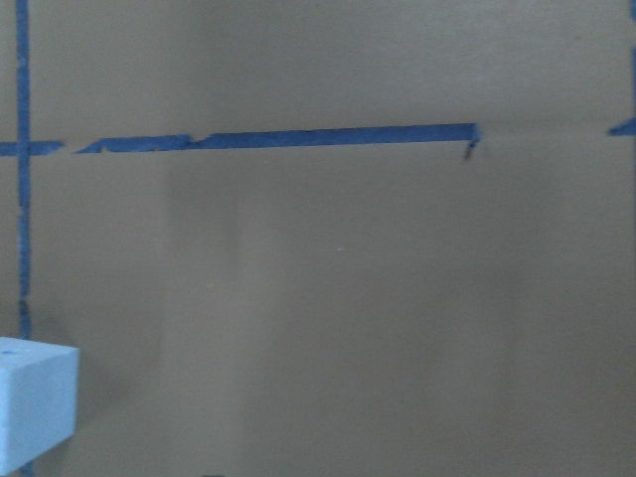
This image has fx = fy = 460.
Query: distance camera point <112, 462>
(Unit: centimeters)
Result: Approx. 31.4 centimeters
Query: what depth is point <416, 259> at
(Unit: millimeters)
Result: Approx. 281 millimeters
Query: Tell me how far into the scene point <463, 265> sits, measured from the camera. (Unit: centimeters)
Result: Approx. 27.6 centimeters
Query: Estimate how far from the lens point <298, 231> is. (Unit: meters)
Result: Approx. 0.293 meters
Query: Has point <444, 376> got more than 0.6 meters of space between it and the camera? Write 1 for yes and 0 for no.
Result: 0
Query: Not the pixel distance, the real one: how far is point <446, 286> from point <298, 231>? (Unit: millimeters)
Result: Approx. 98 millimeters
